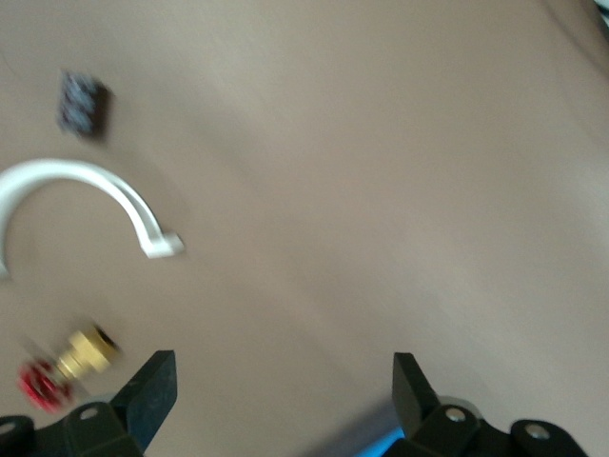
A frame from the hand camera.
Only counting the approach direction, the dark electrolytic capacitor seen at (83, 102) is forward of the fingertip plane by 151 mm.
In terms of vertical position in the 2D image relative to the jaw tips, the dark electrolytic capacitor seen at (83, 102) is further up.
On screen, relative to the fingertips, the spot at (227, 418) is lower.
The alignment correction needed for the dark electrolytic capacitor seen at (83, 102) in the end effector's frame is 175 mm left and 157 mm up.
